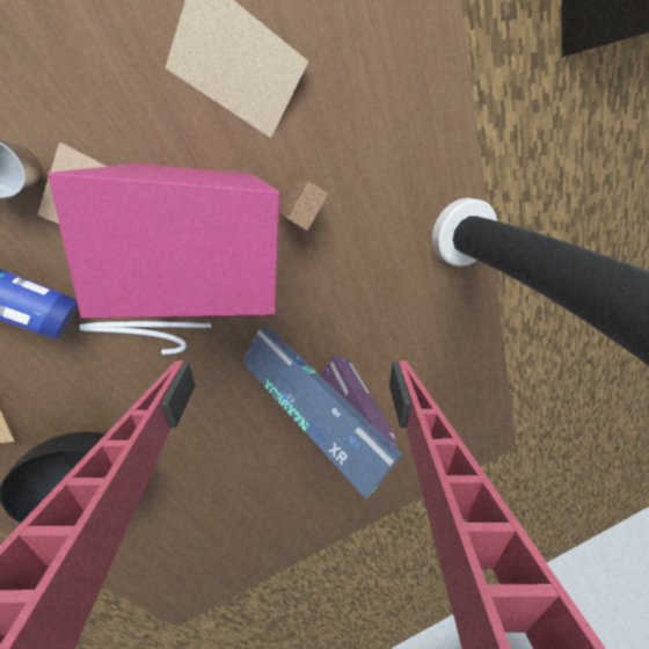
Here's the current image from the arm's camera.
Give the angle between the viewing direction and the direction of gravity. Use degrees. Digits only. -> 30
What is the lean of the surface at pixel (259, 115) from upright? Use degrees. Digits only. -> 75
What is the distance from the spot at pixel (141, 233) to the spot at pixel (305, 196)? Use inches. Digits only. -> 7.8
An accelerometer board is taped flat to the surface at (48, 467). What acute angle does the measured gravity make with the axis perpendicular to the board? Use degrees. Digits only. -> 39
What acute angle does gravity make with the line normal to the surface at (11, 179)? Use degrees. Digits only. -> 0
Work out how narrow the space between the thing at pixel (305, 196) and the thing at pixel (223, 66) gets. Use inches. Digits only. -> 2.0
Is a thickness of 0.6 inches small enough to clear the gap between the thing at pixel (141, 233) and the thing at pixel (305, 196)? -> Yep
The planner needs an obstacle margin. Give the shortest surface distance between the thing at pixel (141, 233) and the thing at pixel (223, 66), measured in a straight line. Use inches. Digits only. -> 1.7
